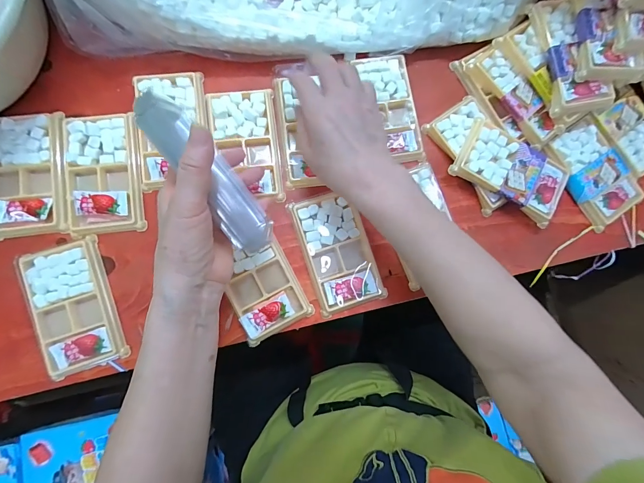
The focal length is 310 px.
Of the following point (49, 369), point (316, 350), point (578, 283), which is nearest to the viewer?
point (49, 369)

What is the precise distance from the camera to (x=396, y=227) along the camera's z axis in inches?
11.11

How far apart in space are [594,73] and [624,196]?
0.159 m

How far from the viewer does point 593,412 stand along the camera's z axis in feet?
0.750

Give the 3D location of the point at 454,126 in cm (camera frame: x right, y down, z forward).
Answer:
(16.4, -14.3, 38.9)

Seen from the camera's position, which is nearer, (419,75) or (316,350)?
(419,75)

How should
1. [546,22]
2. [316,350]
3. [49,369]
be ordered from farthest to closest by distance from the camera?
[316,350] → [546,22] → [49,369]

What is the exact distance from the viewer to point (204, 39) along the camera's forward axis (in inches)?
13.79

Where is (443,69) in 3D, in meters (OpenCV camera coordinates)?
(0.157, -0.222, 0.406)

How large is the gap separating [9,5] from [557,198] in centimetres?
58.7

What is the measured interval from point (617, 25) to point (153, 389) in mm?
587

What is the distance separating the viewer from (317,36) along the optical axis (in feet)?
1.189

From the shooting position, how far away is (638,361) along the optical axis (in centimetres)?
61.4

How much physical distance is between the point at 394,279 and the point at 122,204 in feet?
1.049

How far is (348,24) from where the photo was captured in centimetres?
37.4

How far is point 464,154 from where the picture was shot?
37.3 cm

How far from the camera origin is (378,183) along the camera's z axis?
10.96 inches

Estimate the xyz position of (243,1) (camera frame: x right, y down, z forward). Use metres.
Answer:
(-0.094, -0.285, 0.373)

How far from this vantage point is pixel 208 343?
27.0 centimetres

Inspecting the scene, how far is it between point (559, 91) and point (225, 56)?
0.396 meters

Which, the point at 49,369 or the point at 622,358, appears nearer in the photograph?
the point at 49,369

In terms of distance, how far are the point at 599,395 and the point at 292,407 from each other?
31.0 cm

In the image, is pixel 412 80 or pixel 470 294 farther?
pixel 412 80
